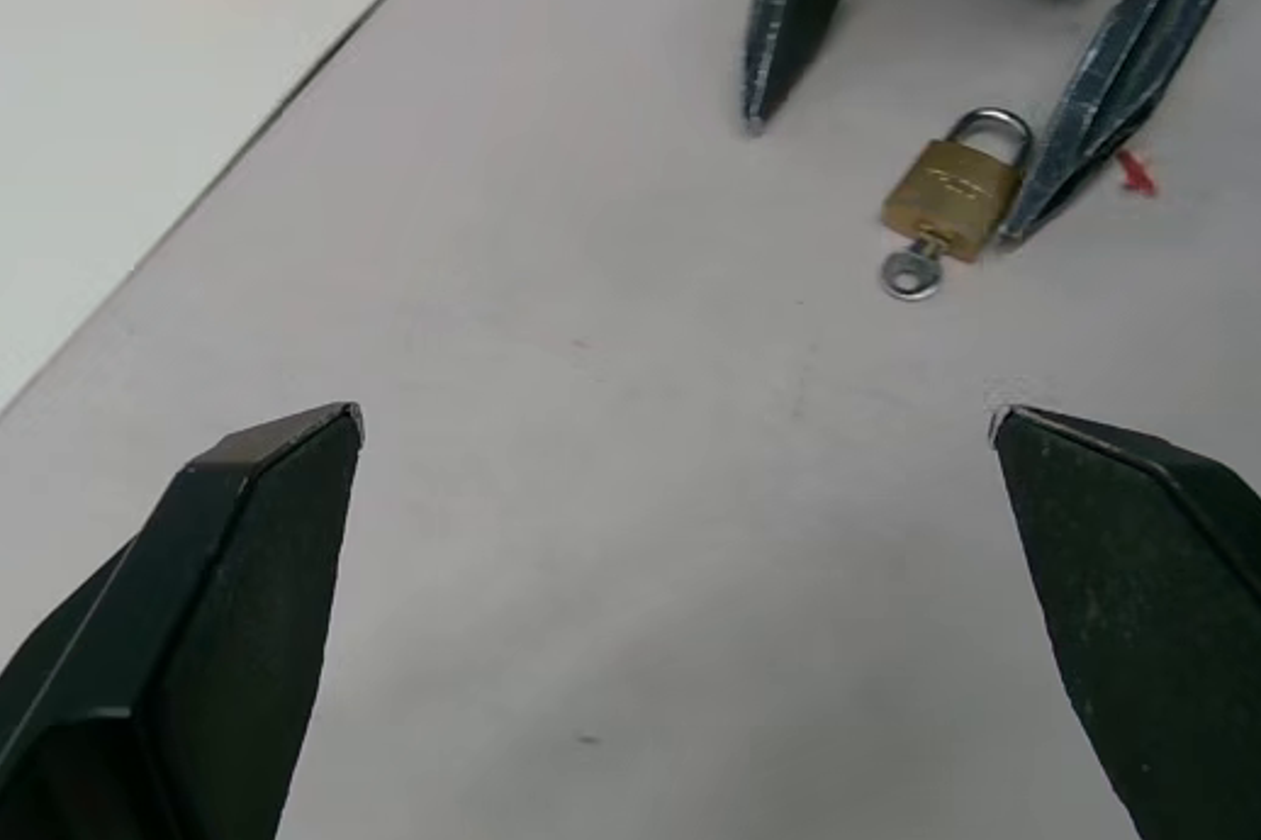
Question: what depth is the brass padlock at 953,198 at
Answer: 0.211 m.

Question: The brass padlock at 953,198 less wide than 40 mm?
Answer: Yes.

